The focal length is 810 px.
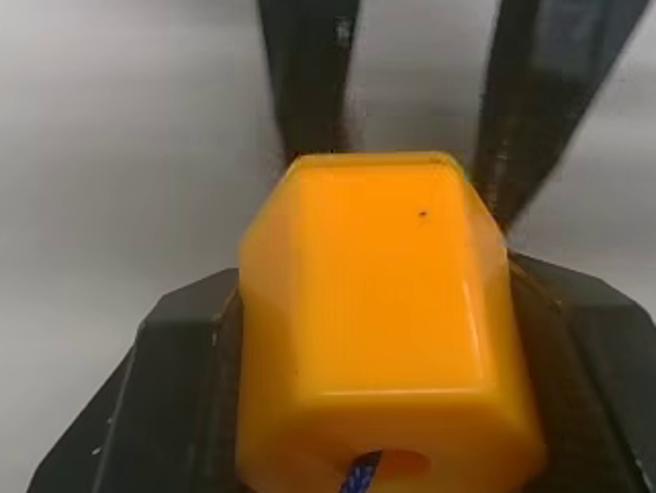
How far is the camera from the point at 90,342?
0.10 m

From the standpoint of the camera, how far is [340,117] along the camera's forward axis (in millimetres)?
105

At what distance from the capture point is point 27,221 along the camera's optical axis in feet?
0.39

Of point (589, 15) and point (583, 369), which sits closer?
point (583, 369)

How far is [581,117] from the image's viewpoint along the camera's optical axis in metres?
0.10

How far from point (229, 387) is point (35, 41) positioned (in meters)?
0.10

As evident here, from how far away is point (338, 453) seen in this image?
0.08 metres

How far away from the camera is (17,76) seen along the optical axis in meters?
0.14

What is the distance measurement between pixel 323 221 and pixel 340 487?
0.03m

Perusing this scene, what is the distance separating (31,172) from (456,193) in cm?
7.1

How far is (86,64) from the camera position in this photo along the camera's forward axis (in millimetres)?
143

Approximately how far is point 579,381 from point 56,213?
8.0 cm

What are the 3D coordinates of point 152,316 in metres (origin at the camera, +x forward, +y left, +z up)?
(0.079, 0.017, -0.007)

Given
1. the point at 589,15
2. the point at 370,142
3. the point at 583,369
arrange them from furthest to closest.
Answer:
the point at 370,142 > the point at 589,15 > the point at 583,369

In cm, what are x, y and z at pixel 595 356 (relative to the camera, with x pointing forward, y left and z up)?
(7.3, -2.4, -1.0)

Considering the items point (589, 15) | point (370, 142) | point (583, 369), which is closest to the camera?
point (583, 369)

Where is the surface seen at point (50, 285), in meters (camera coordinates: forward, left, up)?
(0.110, 0.038, -0.005)

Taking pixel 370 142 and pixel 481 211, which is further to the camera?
pixel 370 142

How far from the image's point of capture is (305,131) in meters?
0.10

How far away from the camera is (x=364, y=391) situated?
0.07 m
